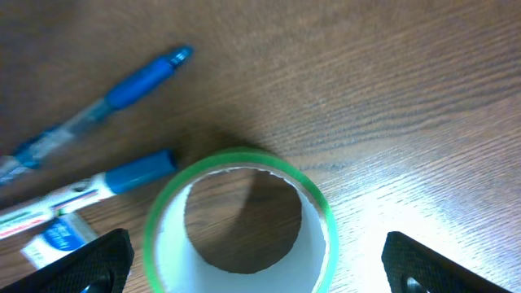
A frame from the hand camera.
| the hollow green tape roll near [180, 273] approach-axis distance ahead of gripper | 2.4 centimetres |
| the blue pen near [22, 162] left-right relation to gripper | Left |
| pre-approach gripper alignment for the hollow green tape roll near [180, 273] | Left: 4.0 centimetres, then down: 4.5 centimetres |
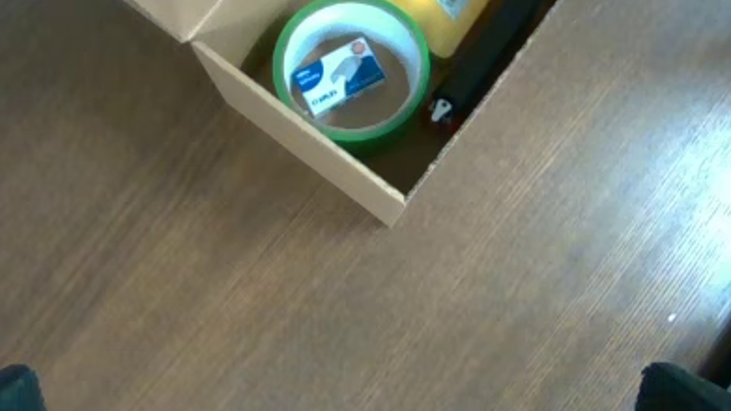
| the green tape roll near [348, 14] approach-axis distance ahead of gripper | 30.1 centimetres |
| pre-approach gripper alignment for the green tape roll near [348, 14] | Right: 0.1 centimetres, then up: 0.2 centimetres |
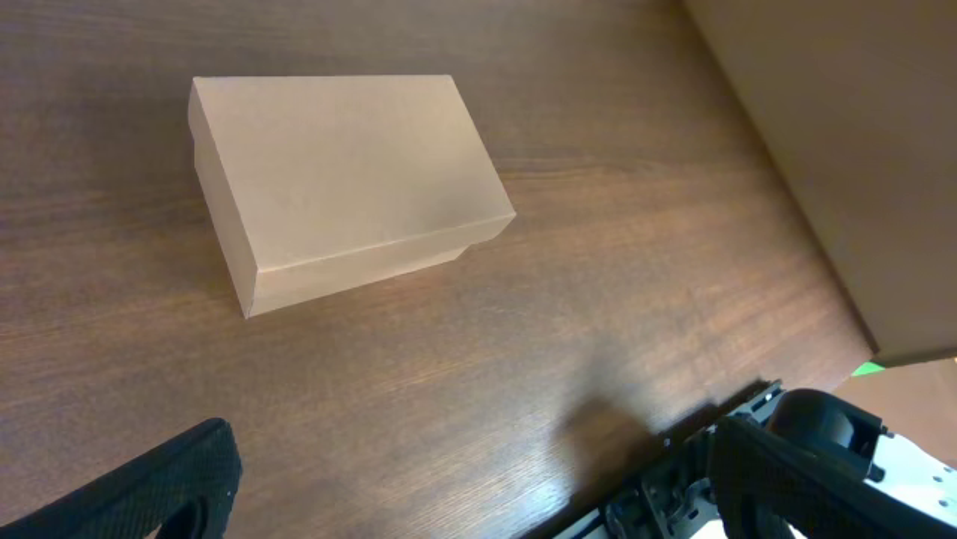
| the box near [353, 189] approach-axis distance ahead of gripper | 24.1 centimetres |
